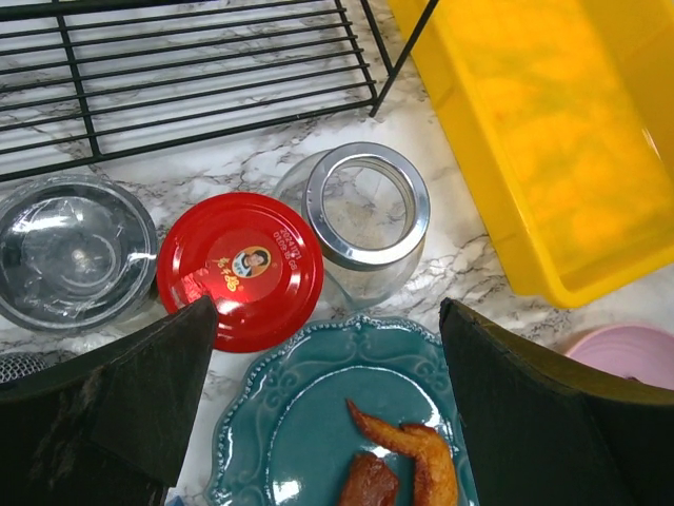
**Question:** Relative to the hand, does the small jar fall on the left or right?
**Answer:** right

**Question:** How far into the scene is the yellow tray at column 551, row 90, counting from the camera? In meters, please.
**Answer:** 0.394

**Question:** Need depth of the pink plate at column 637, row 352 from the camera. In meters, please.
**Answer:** 0.349

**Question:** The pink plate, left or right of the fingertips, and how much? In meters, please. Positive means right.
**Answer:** 0.261

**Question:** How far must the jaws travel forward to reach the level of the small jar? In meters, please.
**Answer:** 0.163

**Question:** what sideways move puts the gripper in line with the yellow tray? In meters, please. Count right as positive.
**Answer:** 0.211

